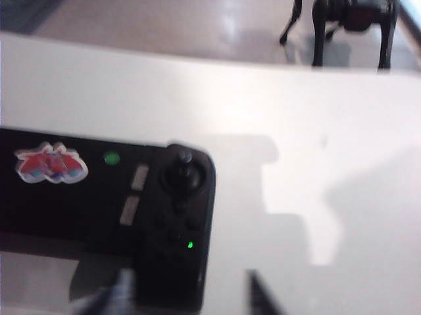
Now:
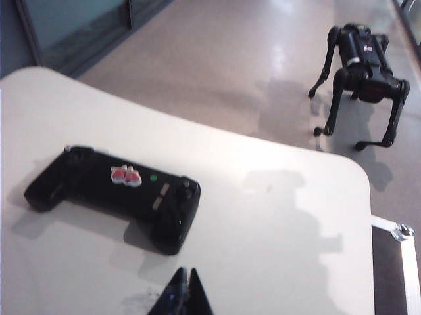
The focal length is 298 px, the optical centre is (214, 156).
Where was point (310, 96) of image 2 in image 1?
[282, 42]
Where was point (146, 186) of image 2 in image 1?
[99, 177]
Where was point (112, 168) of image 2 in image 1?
[17, 153]
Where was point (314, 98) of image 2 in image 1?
[287, 45]
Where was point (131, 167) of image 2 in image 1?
[59, 143]
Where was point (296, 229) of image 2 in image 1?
[397, 202]
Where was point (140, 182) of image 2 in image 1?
[84, 172]
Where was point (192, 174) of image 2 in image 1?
[185, 141]
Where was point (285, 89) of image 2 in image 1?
[254, 39]
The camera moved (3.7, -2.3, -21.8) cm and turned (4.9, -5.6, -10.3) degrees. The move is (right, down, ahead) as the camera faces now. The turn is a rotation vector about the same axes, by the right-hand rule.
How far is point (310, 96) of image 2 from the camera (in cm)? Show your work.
In image 1: (282, 42)
Lens distortion: small
Corrected for the turn = (282, 42) rotated by (-4.9, 5.6, 10.3) degrees = (328, 84)
Parallax in x = 328 - 310 = 18 px
Pixels from centre = 328 - 214 = 114 px
Depth = (focal length · move right - pixels from centre · move ahead) / parallax = (298 · 3.7 - 114 · (-21.8)) / 18 = (1102.6 - (-2485.2)) / 18 = 3587.8 / 18 = 199.3 cm
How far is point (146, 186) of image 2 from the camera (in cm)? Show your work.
In image 1: (99, 177)
Lens distortion: small
Corrected for the turn = (99, 177) rotated by (-4.9, 5.6, 10.3) degrees = (127, 184)
Parallax in x = 127 - 146 = -19 px
Pixels from centre = 127 - 214 = -87 px
Depth = (focal length · move right - pixels from centre · move ahead) / parallax = (298 · 3.7 - (-87) · (-21.8)) / (-19) = (1102.6 - 1896.6) / (-19) = -794 / (-19) = 41.8 cm
